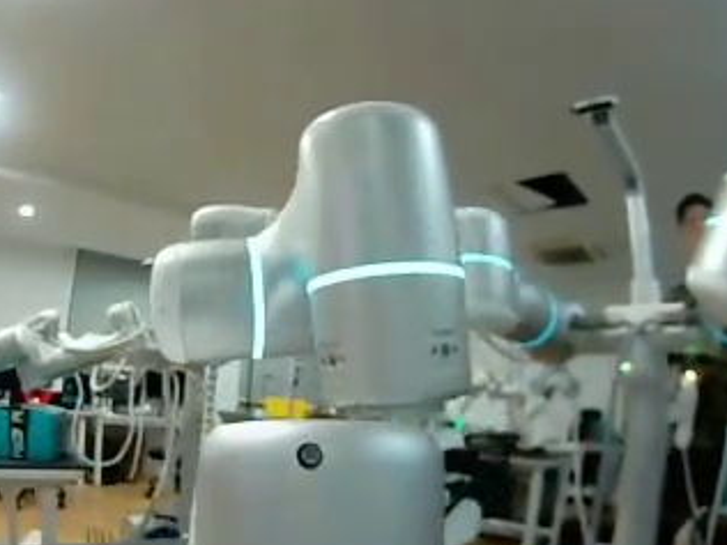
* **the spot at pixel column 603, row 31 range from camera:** 1.8 m
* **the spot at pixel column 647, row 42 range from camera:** 1.8 m
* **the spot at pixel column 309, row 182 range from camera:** 0.3 m
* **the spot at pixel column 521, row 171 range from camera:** 3.2 m
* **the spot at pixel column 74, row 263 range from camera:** 4.3 m
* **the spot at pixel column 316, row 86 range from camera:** 2.5 m
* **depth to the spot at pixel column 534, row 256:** 4.7 m
